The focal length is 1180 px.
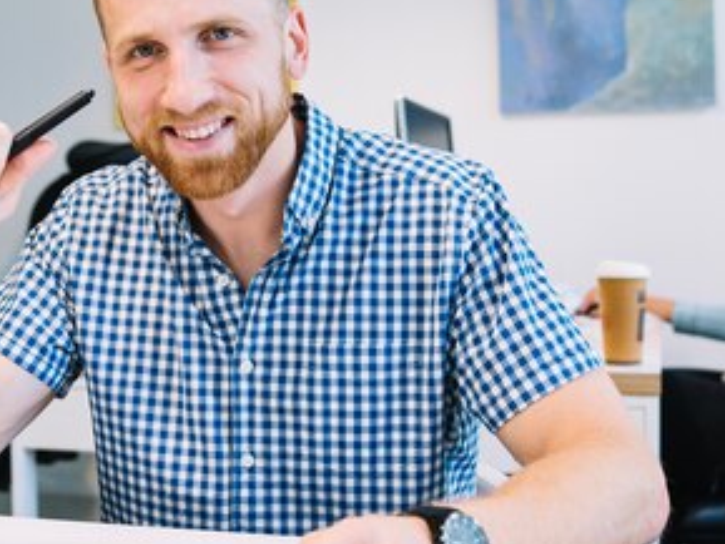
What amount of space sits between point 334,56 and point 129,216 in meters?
2.42

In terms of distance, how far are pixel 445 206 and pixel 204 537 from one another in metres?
0.45

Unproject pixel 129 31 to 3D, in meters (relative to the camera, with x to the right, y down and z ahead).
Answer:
(-0.25, -0.26, 1.25)

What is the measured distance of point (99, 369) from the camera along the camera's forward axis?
1334 millimetres

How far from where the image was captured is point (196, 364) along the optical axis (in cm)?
130

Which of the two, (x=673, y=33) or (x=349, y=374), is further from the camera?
(x=673, y=33)

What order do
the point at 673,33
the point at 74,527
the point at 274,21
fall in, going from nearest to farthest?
the point at 74,527 → the point at 274,21 → the point at 673,33

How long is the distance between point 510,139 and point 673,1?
61 cm

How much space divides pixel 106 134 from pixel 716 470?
7.33ft

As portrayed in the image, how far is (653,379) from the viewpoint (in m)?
2.15

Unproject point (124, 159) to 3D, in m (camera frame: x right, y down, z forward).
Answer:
(-0.58, -0.27, 2.81)

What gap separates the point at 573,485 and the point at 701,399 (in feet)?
5.66

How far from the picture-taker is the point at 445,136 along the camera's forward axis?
9.45ft

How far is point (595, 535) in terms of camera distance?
39.9 inches

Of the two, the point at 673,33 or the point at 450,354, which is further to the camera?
the point at 673,33

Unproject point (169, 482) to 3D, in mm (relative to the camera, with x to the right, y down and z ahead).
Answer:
(-213, 232, 1300)

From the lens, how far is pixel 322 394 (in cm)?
128

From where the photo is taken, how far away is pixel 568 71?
354 centimetres

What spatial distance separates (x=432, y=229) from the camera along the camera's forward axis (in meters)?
1.28

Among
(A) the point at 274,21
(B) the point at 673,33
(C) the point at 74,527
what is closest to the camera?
(C) the point at 74,527

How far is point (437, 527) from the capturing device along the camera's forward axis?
2.90ft

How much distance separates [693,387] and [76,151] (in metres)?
1.59

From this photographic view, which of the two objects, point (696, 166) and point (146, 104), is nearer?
point (146, 104)
